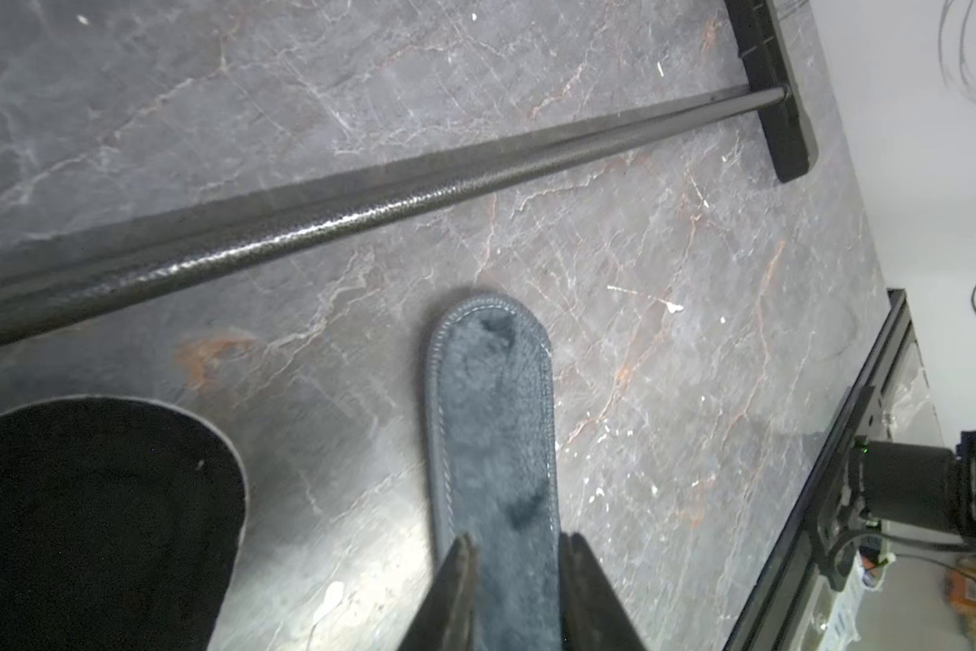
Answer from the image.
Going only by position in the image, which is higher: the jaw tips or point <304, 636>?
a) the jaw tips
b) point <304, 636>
a)
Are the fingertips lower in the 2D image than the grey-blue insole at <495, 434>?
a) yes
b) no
a)
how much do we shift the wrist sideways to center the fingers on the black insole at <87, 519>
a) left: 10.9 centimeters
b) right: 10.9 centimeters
a)
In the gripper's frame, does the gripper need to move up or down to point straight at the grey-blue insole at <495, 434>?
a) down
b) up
a)
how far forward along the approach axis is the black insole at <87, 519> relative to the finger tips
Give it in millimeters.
6 millimeters
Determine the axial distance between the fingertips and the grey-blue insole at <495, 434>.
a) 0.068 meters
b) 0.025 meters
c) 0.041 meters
a)
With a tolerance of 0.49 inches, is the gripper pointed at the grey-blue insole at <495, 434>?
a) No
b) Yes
a)
